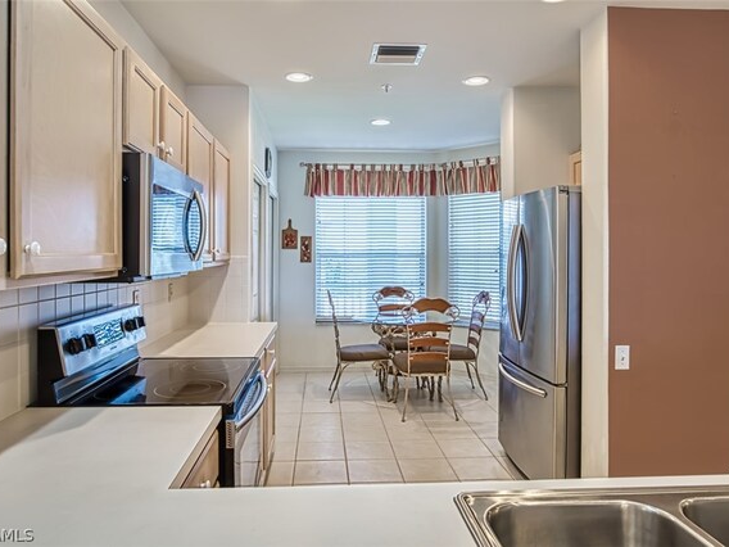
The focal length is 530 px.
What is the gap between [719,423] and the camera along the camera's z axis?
2.54m

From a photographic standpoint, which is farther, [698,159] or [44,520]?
[698,159]

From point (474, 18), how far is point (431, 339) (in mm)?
2396

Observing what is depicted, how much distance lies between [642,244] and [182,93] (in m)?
2.98

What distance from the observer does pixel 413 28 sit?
8.95ft

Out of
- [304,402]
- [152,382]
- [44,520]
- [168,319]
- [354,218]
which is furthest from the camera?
[354,218]

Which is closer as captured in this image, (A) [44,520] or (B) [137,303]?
(A) [44,520]

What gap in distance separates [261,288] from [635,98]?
3625mm

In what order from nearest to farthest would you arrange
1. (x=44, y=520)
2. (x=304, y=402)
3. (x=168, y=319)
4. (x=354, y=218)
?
(x=44, y=520)
(x=168, y=319)
(x=304, y=402)
(x=354, y=218)

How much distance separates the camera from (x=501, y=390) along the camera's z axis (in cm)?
348

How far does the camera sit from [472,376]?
19.3 ft

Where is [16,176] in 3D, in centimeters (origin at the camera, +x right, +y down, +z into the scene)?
(-75, -21, 112)

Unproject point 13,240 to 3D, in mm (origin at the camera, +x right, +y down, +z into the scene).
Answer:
(-756, -70, 1114)

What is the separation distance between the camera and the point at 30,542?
908mm

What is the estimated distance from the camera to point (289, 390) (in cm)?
526

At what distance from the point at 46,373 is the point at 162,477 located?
789 mm

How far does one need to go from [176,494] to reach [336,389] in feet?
13.8

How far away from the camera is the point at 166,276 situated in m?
2.01

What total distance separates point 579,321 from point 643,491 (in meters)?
1.60

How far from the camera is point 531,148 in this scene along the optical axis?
3.77 metres

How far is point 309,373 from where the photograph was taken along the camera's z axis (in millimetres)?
6112

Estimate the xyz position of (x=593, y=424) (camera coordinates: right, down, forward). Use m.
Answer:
(1.13, 0.75, 2.62)

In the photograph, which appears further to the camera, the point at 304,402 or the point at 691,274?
the point at 304,402
